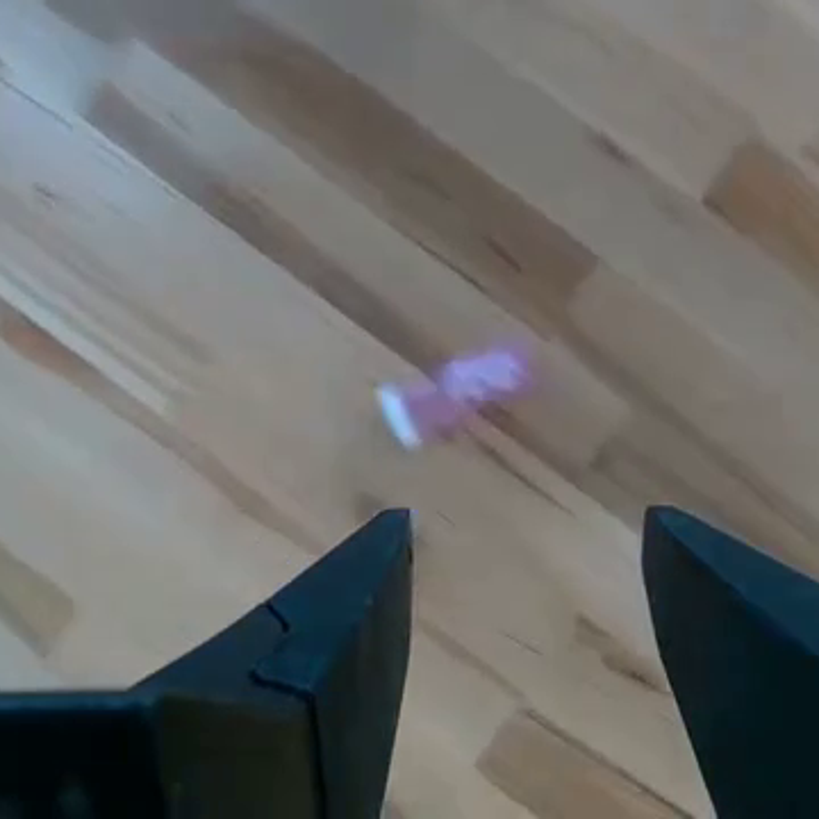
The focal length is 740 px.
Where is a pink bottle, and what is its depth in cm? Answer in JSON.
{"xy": [456, 392], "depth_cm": 32.6}
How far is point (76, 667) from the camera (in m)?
0.341
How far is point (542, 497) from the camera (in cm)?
32.8
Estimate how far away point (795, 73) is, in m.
0.315
